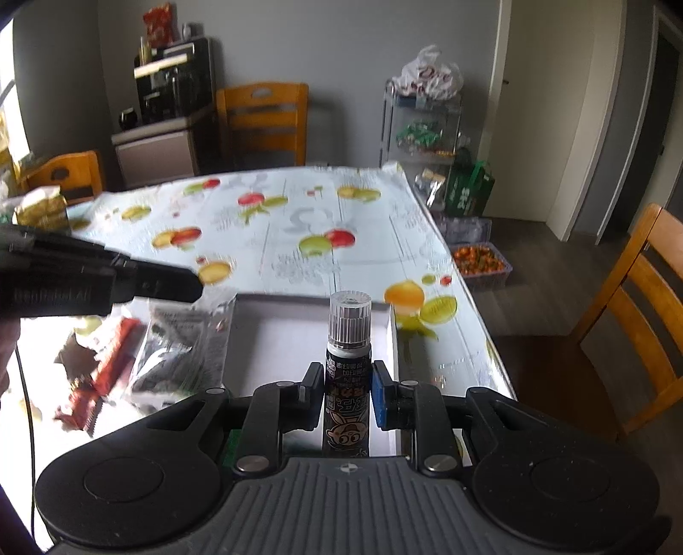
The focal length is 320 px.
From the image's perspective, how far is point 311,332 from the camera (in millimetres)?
366

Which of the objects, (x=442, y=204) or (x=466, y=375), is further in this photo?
(x=442, y=204)

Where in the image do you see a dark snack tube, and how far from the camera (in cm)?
(349, 324), 12.3 cm

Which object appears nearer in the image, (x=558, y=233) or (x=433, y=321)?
(x=433, y=321)

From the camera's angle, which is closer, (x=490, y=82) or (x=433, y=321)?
(x=433, y=321)

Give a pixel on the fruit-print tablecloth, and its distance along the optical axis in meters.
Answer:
[298, 213], 0.568 meters

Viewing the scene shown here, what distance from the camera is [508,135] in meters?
1.570

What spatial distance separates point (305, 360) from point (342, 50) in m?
1.409

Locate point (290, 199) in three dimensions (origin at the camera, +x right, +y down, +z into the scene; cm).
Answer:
(-11.6, -18.7, 60.5)

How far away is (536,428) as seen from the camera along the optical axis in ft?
0.201

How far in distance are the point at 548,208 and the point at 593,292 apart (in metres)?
0.773

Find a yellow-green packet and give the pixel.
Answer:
(43, 209)

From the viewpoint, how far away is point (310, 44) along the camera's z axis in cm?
109.7

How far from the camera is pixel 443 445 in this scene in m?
0.062

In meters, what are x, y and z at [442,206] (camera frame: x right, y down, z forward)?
(0.483, -0.451, 1.546)

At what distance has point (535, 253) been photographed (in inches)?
70.27

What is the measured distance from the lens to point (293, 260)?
47.0 centimetres

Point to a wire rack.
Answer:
[422,127]

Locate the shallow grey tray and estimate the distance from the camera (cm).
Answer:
(278, 301), 36.1 cm

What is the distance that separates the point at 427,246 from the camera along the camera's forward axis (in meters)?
0.470

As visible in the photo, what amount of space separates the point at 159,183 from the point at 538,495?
1.490 metres

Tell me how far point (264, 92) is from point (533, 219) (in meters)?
1.992
